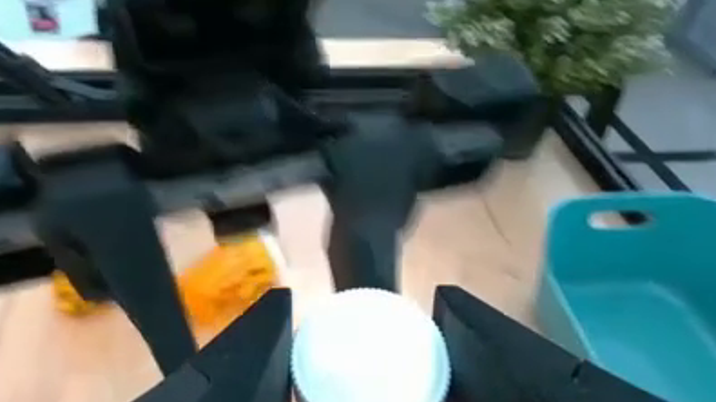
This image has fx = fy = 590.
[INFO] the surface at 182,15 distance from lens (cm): 14.1
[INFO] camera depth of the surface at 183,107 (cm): 16.6
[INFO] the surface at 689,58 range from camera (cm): 298.4
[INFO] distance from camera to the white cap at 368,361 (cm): 9.3
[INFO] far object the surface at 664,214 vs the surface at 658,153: surface at 658,153
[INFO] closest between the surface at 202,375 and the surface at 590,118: surface at 202,375
